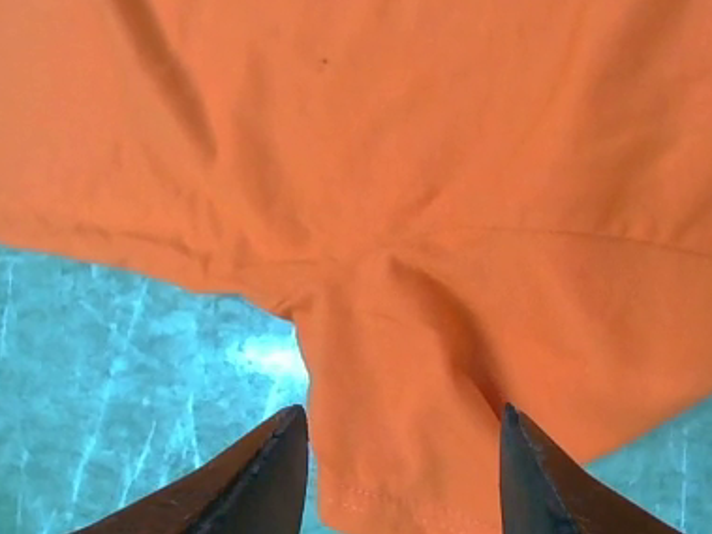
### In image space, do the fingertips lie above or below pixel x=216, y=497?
In the image, the fingertips are above pixel x=216, y=497.

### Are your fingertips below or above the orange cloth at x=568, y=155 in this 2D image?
In the 2D image, the fingertips are below the orange cloth at x=568, y=155.

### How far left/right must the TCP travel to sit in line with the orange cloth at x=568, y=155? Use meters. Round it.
Maybe 0.05 m right.

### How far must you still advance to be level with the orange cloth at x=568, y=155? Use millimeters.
Around 121 mm forward.

